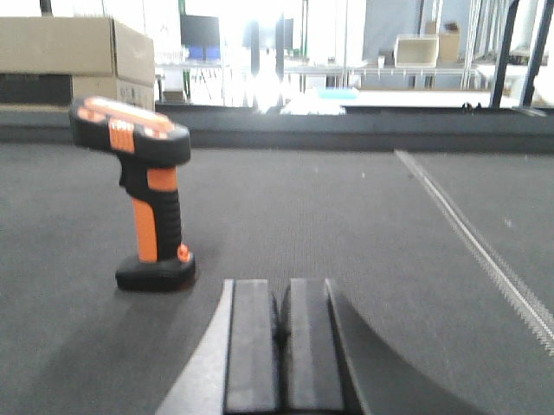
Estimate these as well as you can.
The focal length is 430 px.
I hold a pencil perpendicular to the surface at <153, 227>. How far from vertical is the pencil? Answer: 89°
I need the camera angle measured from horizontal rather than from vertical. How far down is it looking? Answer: 21°
